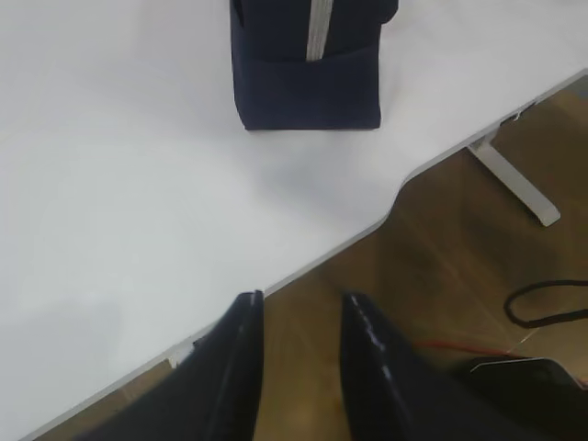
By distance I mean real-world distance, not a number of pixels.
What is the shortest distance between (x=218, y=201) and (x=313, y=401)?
76.4cm

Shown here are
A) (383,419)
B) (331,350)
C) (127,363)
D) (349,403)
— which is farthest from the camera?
(331,350)

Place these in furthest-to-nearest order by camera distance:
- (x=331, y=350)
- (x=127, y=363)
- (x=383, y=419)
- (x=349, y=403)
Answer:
(x=331, y=350) → (x=127, y=363) → (x=349, y=403) → (x=383, y=419)

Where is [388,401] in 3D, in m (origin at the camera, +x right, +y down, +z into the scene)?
(0.015, 0.031, 0.071)

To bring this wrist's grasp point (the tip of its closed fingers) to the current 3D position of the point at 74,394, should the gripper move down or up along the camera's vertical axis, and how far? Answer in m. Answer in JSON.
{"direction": "down", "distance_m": 0.114}

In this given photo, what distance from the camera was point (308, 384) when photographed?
1.055 m

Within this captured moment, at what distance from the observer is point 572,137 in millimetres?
1342

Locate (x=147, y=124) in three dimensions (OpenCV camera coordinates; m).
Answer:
(-0.153, -0.085, 0.474)

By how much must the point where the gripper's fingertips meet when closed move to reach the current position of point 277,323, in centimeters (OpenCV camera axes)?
(-4.2, 25.6, 99.6)

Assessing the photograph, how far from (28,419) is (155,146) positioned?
0.852ft

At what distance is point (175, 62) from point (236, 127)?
0.114 meters

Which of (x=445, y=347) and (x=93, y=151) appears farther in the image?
(x=445, y=347)

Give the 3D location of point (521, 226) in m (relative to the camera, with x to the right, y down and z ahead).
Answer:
(0.615, 0.057, 1.232)

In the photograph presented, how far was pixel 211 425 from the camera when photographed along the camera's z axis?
2.47 inches

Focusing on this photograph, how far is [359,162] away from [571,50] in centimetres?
29.5

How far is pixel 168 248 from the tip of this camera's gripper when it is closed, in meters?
0.318

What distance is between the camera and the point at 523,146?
133.5cm

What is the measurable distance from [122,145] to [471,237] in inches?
39.66

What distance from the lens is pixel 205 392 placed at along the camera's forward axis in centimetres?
7.2

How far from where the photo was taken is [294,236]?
42.1 cm

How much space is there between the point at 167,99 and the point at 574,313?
1100 millimetres

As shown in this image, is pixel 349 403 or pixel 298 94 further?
pixel 298 94

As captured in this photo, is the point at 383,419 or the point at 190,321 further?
the point at 190,321

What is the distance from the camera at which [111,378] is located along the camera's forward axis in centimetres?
36.5

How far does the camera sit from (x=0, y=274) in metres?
0.404

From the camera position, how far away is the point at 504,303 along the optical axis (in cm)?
113.7

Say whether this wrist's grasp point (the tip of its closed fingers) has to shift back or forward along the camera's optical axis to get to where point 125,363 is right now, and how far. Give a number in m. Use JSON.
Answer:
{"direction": "forward", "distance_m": 0.251}
